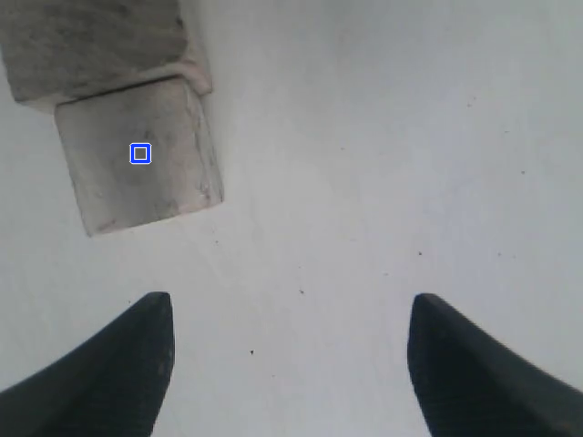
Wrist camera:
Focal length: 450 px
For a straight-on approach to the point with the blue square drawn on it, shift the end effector 4.2 centimeters left and 3.9 centimeters up.
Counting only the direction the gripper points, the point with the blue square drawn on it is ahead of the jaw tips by 2.6 centimeters.
